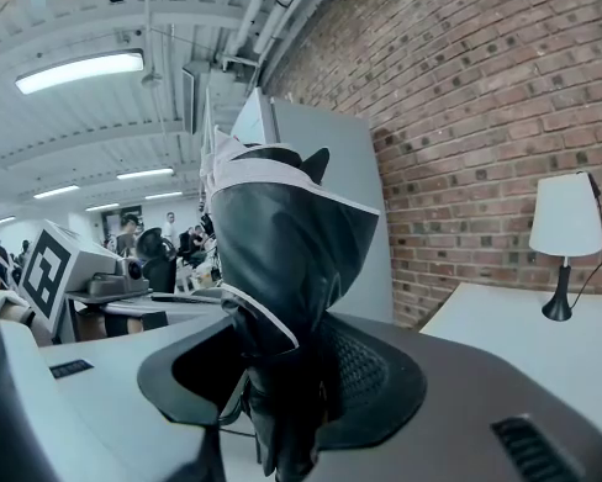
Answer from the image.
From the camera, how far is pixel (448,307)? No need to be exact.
53cm

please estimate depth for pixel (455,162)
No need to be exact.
55cm

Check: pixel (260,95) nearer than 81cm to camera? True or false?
true

